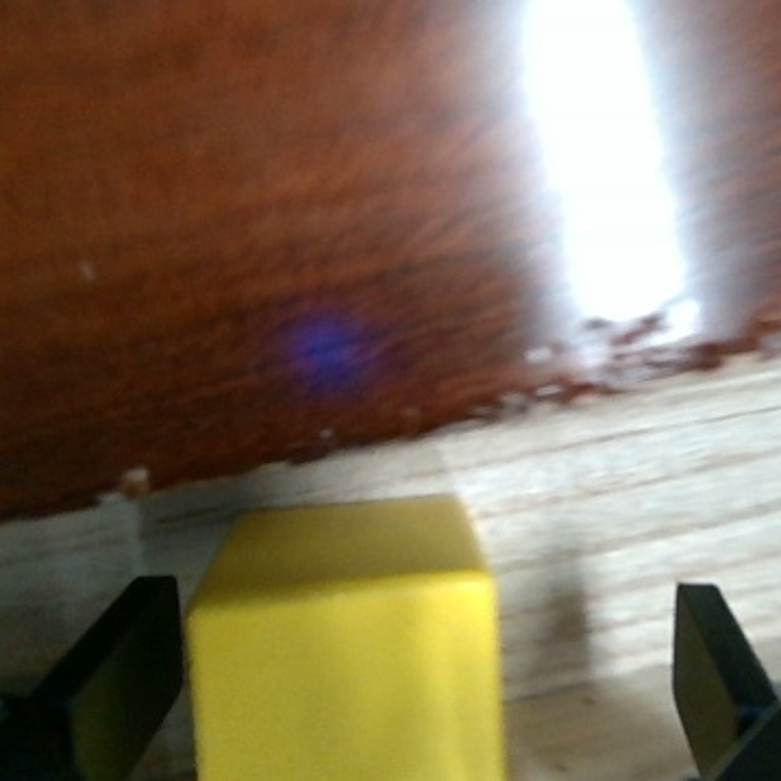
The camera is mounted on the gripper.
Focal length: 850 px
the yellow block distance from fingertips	3.4 cm
